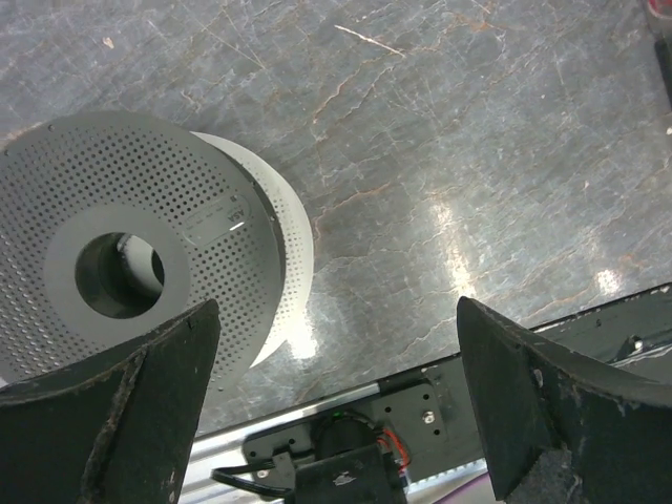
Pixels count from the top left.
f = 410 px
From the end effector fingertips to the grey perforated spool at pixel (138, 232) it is 16.4 centimetres.
